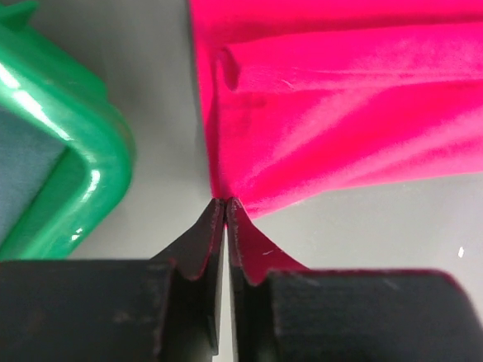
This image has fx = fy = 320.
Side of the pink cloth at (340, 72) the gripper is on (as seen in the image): left
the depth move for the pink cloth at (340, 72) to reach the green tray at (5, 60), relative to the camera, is closer
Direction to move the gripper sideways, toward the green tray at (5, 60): left.
